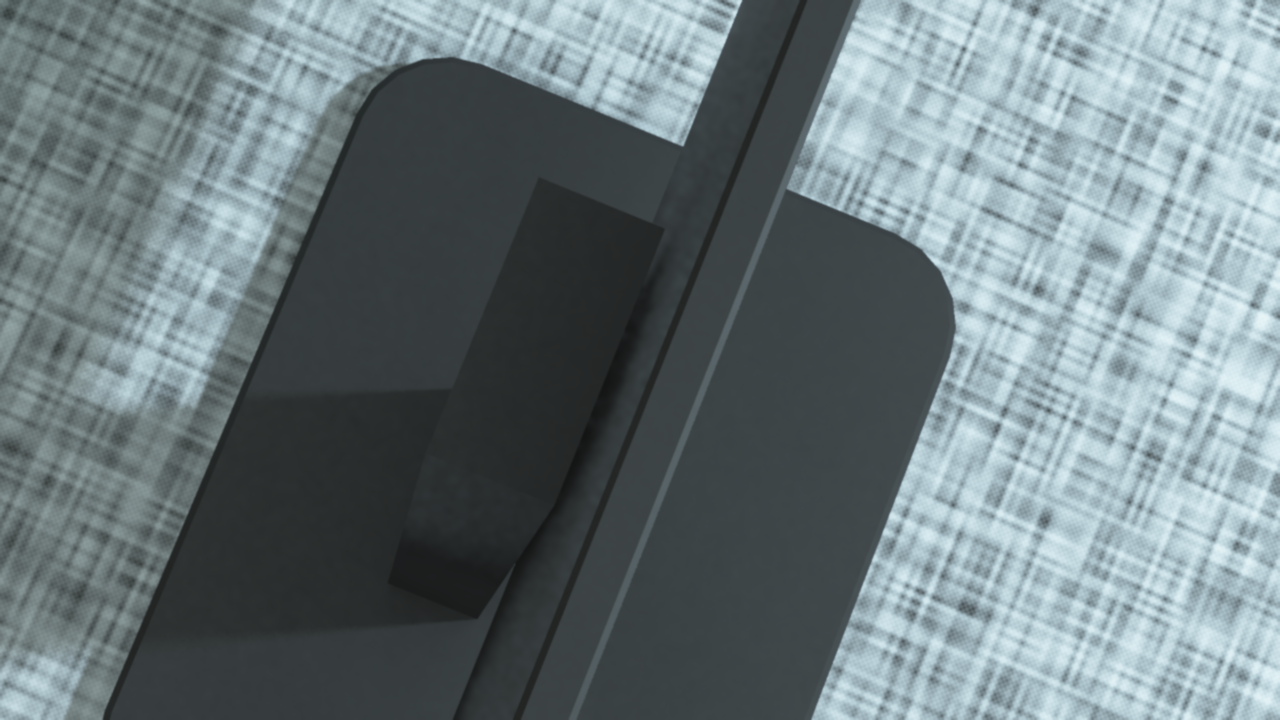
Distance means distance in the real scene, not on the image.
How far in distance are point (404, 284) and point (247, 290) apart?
42mm

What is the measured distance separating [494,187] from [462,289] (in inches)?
1.13

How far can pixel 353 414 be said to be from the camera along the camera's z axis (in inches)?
34.75

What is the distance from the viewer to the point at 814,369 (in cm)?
89.7

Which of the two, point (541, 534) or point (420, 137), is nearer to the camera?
point (541, 534)

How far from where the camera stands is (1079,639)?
2.962 feet

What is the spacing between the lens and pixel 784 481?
2.924 feet

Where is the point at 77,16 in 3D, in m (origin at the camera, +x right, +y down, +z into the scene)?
(-0.149, -0.091, 0.902)

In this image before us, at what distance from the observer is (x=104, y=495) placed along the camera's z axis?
0.88 m

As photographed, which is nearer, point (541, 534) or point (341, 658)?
point (541, 534)

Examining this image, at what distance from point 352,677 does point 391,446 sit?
61mm

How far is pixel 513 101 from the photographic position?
2.951 feet

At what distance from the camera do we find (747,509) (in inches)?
35.00

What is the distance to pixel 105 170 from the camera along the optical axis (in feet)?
2.94

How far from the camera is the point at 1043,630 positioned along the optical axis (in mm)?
902

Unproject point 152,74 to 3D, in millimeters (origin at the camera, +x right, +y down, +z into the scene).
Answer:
(-129, -76, 901)

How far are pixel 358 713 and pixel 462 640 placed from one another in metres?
0.03

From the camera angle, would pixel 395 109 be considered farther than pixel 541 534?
Yes

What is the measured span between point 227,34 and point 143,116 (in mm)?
31

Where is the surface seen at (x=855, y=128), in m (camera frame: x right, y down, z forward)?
(0.058, -0.063, 0.918)

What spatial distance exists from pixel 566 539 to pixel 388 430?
35.7cm
